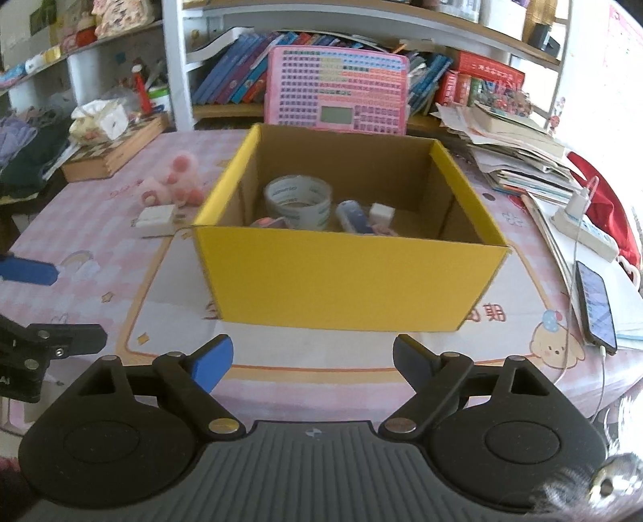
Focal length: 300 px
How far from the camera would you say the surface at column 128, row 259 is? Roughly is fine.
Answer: Looks like 335 mm.
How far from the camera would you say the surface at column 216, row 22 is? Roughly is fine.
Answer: Looks like 645 mm.
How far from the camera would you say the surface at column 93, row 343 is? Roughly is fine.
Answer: Looks like 135 mm.
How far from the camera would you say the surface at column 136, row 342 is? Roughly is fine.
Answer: Looks like 256 mm.
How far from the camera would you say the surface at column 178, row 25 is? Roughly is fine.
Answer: Looks like 450 mm.
